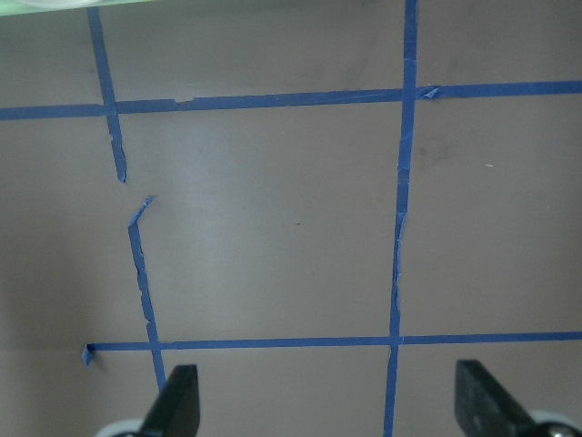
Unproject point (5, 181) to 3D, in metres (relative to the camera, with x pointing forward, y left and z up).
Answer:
(0.373, 0.254, 0.034)

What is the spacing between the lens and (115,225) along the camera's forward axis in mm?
386

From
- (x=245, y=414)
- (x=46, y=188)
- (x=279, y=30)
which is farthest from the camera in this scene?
(x=245, y=414)

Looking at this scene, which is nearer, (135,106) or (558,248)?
(135,106)

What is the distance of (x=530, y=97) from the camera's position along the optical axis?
338mm

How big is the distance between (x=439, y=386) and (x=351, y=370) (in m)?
0.096

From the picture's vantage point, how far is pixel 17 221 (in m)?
0.387

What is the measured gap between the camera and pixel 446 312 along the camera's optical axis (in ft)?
1.354

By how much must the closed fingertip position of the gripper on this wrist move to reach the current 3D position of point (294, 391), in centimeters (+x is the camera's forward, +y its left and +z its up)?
(29.2, 1.0, -12.6)

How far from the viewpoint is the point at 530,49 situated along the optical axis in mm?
325

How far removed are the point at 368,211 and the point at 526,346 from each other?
0.727 feet

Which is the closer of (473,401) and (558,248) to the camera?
(473,401)

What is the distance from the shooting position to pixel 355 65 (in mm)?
332

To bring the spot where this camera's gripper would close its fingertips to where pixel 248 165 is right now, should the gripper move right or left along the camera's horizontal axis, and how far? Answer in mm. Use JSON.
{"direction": "left", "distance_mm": 50}

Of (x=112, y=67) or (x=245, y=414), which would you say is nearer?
(x=112, y=67)

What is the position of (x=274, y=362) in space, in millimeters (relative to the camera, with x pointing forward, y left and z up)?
(438, 19, -148)

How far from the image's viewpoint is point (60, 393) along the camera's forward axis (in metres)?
0.460

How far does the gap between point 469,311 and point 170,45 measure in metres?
0.360

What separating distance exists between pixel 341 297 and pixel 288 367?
9.9 cm

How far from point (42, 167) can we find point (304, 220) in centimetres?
23.4

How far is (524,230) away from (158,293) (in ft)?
1.136

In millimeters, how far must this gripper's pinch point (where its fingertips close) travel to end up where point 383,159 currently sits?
236

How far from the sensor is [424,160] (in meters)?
0.359

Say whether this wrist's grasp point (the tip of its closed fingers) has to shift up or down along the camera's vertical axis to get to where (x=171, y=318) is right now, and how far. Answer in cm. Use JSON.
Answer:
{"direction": "down", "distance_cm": 4.0}

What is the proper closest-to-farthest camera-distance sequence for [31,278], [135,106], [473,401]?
[473,401]
[135,106]
[31,278]

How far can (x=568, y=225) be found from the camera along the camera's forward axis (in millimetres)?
377

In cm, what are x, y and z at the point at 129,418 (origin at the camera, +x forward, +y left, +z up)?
(47.0, 18.2, -22.1)
